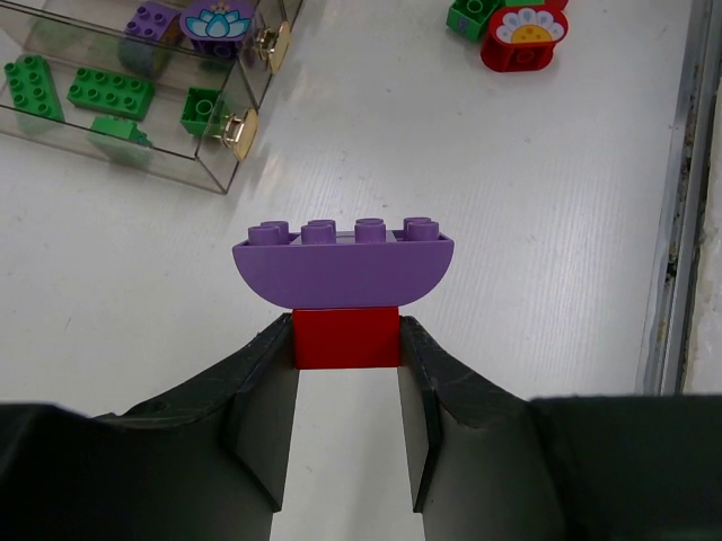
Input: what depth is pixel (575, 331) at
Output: 33.1 centimetres.
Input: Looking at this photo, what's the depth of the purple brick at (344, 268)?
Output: 12.8 centimetres.
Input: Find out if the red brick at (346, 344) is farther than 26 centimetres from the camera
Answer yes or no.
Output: No.
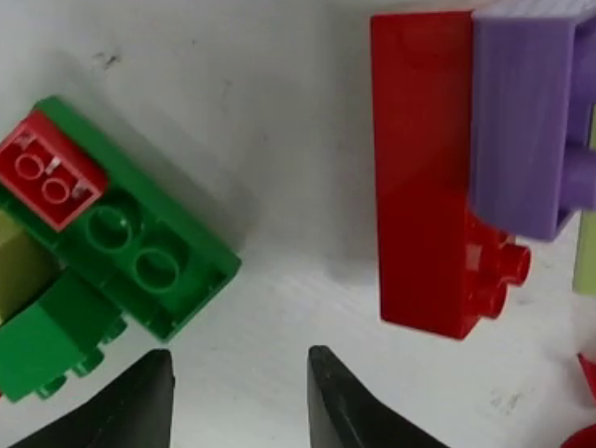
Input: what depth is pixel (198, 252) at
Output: 15.9 centimetres.
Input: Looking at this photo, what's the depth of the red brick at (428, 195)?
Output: 12.2 centimetres.
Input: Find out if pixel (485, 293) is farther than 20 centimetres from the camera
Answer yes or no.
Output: No.
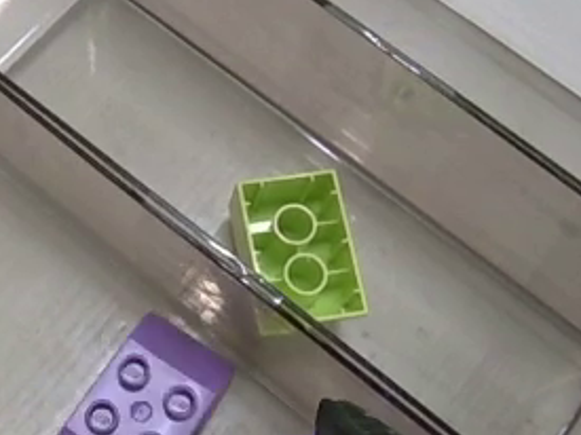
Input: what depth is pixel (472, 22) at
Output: 33.1 centimetres.
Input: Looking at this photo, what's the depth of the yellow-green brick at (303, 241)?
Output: 25.6 centimetres.
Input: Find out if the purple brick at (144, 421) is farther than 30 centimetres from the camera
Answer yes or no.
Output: No.
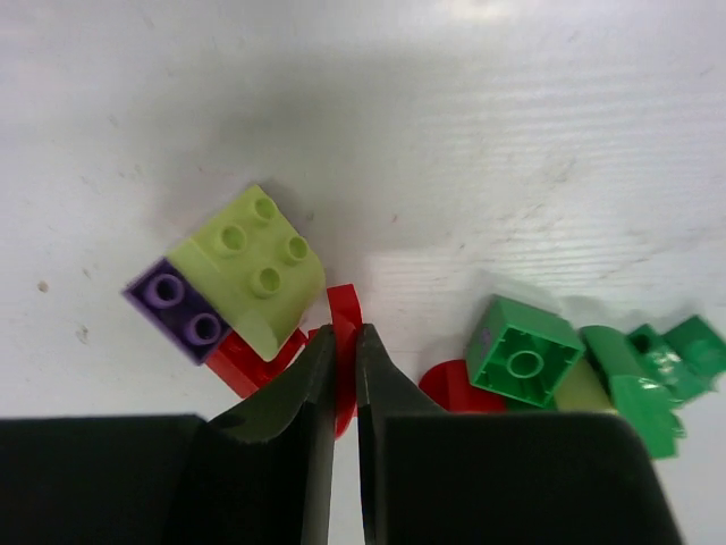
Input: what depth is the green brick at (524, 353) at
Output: 17.4 centimetres.
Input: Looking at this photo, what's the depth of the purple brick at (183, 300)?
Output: 13.7 centimetres.
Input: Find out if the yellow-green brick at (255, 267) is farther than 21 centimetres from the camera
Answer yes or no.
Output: No.
